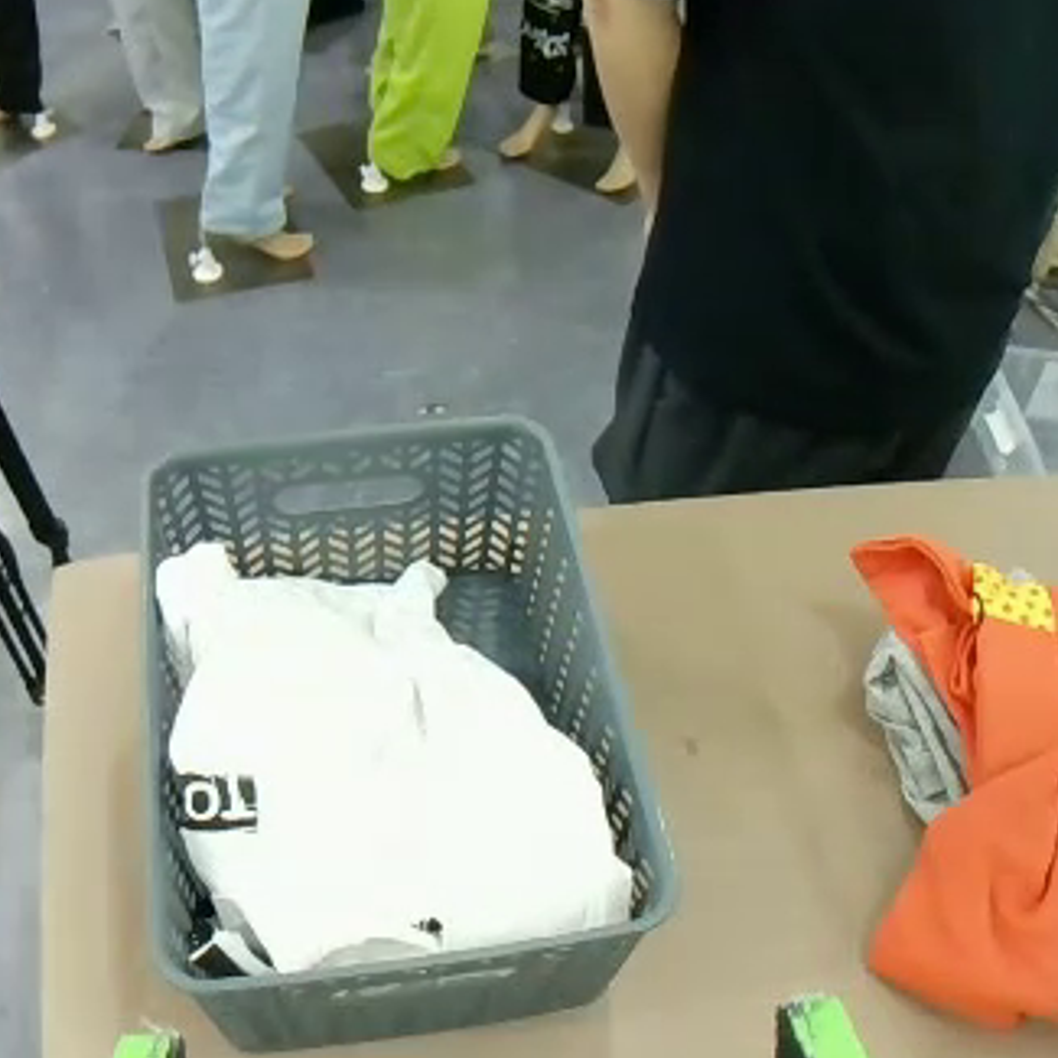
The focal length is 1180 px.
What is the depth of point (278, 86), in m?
1.924
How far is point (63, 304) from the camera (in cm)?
222.5
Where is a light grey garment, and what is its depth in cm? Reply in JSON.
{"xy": [922, 740], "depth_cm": 64.6}
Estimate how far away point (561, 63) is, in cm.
235.4
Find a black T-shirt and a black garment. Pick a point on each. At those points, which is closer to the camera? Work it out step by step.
Black T-shirt: pixel (887, 50), depth ≈ 68.5 cm
Black garment: pixel (668, 447), depth ≈ 103.8 cm
Comparison: 68.5 < 103.8
Closer: black T-shirt
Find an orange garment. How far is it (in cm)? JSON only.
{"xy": [1046, 906], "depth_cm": 55.1}
